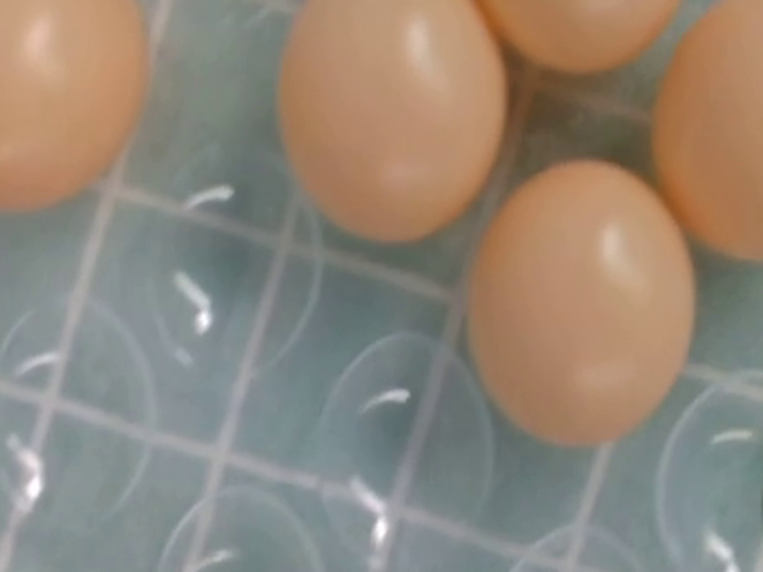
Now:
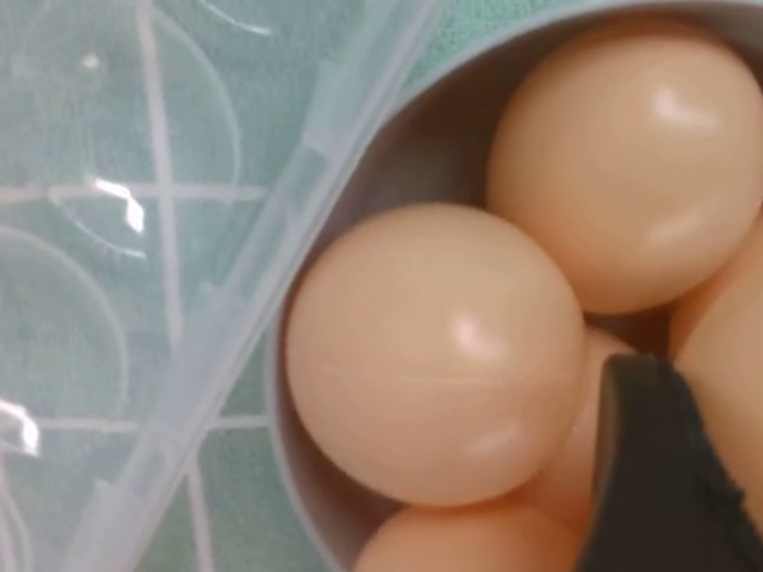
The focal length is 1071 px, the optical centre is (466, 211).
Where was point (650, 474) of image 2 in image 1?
on the gripper
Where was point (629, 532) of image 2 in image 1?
on the gripper
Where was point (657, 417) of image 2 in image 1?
on the gripper
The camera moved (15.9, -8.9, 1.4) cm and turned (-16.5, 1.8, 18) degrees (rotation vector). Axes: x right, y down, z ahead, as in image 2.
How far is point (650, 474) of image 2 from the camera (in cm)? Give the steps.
In image 1: it moves with the camera, so can't triangulate
Estimated depth ≈ 8.7 cm
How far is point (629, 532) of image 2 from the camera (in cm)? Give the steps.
In image 1: it moves with the camera, so can't triangulate
Estimated depth ≈ 7.7 cm
